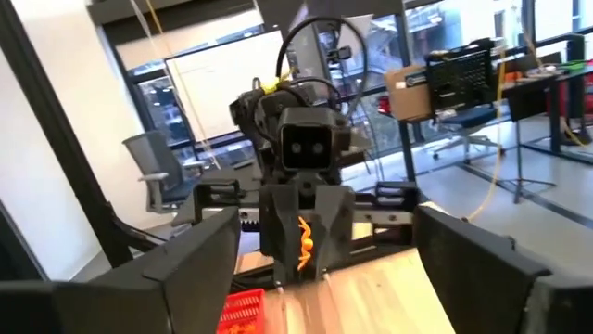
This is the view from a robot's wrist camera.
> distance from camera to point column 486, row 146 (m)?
about 3.21 metres
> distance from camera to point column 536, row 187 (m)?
about 2.36 metres
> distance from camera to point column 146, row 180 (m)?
about 2.55 metres
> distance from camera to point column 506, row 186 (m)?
about 2.49 metres
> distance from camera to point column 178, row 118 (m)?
about 3.43 metres
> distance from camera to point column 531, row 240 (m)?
about 1.83 metres
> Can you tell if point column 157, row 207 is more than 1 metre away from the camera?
yes
